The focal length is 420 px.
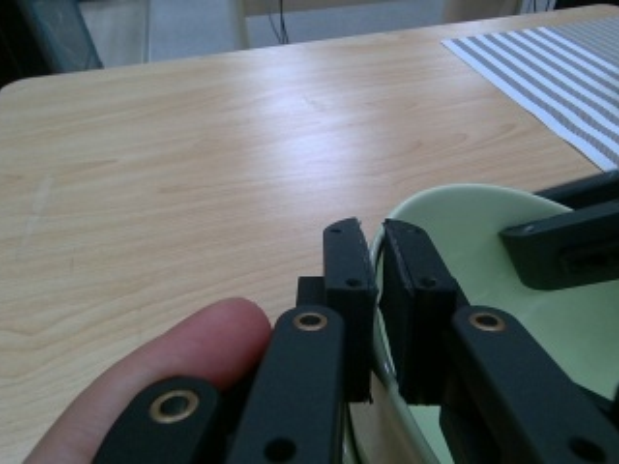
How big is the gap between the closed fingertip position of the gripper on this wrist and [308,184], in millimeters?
213

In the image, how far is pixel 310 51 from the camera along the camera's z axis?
496 mm

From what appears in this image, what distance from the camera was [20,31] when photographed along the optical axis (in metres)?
1.107

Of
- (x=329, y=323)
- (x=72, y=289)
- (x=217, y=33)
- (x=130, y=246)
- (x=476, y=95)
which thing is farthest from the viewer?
(x=217, y=33)

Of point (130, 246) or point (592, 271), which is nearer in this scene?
point (592, 271)

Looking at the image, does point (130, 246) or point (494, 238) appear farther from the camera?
point (130, 246)

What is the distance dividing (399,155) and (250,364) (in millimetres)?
293

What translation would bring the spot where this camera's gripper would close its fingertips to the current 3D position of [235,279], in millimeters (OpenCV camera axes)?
(-62, 21, 147)

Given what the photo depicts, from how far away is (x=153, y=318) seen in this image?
24.3 cm

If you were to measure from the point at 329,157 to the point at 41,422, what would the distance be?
250 millimetres

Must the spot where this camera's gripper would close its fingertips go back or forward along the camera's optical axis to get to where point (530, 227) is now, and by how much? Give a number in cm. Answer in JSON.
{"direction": "forward", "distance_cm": 2.4}

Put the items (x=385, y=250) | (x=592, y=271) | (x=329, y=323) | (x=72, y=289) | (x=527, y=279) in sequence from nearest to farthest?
1. (x=329, y=323)
2. (x=385, y=250)
3. (x=592, y=271)
4. (x=527, y=279)
5. (x=72, y=289)

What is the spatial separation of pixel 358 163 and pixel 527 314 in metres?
0.202

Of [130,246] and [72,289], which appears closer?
[72,289]

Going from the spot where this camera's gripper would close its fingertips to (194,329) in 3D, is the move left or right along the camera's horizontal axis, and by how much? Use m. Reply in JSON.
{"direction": "left", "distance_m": 0.036}

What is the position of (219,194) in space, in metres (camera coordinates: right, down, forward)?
(-0.066, -0.028, 0.317)

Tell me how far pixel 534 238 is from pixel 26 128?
0.437 m

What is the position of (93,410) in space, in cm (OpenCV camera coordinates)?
(-3.1, 2.6, 6.3)

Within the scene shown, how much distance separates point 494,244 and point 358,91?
0.304 metres

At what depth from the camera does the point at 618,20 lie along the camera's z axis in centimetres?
53.1

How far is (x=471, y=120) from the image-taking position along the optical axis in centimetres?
37.4

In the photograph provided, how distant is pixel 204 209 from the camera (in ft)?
1.006

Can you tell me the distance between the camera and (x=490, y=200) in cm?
14.3

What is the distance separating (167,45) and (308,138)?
204.5 cm

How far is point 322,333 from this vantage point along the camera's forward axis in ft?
0.221

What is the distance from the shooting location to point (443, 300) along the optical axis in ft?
0.243

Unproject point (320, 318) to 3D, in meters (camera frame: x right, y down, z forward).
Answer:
(0.002, 0.015, 0.072)
